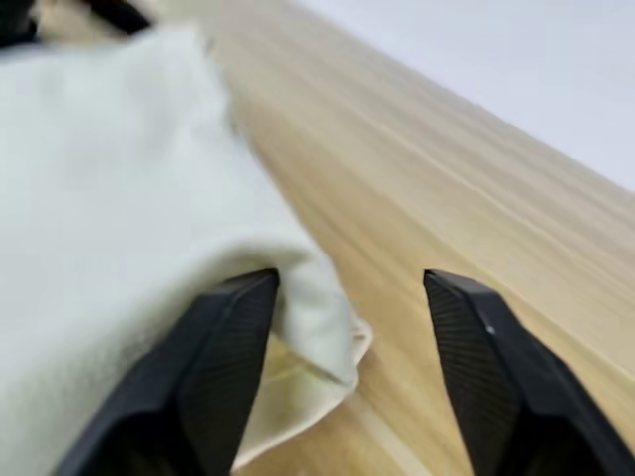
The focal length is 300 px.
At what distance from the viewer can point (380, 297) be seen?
157mm

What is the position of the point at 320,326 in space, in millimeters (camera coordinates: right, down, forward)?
(-1, 24, 99)

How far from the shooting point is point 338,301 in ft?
0.329

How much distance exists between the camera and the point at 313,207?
0.195m

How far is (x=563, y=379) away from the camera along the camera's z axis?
57mm

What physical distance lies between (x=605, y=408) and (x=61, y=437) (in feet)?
0.757

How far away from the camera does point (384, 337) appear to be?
5.32 inches

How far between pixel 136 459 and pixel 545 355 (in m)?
0.079

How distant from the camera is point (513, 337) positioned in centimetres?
6.2

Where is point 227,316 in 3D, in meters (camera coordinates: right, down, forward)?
(-0.021, 0.013, 0.065)

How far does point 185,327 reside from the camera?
0.062 metres

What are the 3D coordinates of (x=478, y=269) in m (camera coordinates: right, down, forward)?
(0.106, 0.010, 0.209)

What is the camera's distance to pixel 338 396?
0.109 m

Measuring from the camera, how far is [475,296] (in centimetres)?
7.2

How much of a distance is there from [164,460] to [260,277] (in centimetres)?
4.3
